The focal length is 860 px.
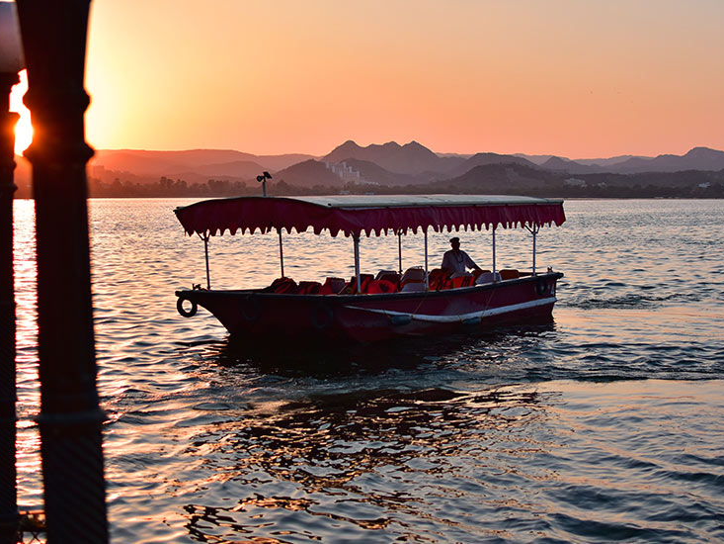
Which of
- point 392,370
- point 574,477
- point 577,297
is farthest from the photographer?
point 577,297

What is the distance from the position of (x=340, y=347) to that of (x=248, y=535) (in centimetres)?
890

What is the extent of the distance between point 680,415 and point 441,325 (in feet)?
21.4

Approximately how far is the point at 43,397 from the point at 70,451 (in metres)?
0.20

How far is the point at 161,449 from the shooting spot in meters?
11.6

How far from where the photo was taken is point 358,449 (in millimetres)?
11524

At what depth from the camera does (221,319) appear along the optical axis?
18.1 meters

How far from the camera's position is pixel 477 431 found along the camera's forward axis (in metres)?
12.5

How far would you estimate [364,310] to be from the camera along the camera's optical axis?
56.5 feet

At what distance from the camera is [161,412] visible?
13.7m

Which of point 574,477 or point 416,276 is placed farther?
point 416,276

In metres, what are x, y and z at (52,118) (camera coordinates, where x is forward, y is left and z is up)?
(2.81, 1.01, 0.50)

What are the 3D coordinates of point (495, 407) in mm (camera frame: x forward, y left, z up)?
(14033, -2175, -2199)

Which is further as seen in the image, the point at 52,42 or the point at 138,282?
the point at 138,282

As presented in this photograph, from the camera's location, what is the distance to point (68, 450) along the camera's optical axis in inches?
113

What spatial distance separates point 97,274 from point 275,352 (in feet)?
97.9

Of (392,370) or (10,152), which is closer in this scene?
(10,152)

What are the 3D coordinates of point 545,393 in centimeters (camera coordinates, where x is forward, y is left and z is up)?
(1512, -323, -213)

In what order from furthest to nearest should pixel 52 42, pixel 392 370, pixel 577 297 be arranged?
pixel 577 297, pixel 392 370, pixel 52 42

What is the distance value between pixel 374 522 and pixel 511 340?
38.4ft

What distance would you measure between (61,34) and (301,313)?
47.0ft

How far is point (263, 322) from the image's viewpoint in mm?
17365

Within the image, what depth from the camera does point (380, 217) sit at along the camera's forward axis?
17452mm
